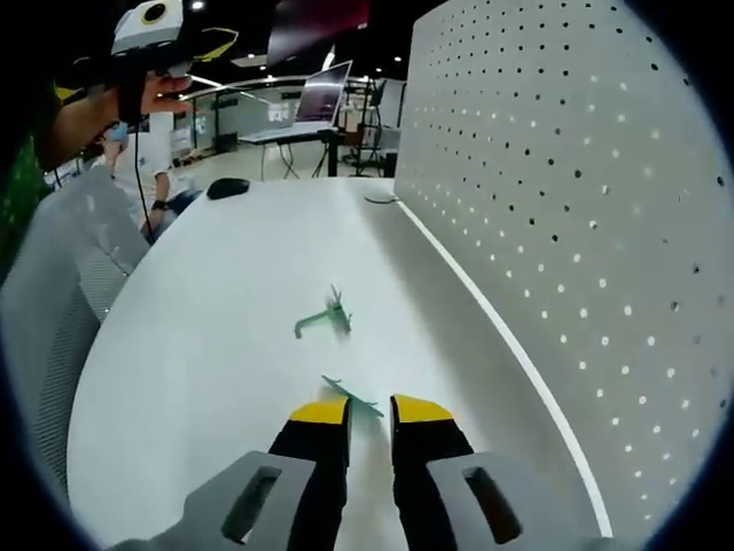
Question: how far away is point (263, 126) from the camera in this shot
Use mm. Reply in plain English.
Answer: From where the picture was taken, point (263, 126) is about 5644 mm away.

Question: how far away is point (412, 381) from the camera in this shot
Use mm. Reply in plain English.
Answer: From where the picture was taken, point (412, 381) is about 158 mm away.

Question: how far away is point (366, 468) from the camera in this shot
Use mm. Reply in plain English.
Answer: From where the picture was taken, point (366, 468) is about 107 mm away.

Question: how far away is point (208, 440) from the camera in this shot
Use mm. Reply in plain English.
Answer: From where the picture was taken, point (208, 440) is about 101 mm away.

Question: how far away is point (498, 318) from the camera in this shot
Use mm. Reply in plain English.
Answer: From where the picture was taken, point (498, 318) is about 213 mm away.

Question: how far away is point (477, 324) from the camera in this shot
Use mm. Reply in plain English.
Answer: From where the picture was taken, point (477, 324) is about 207 mm away.

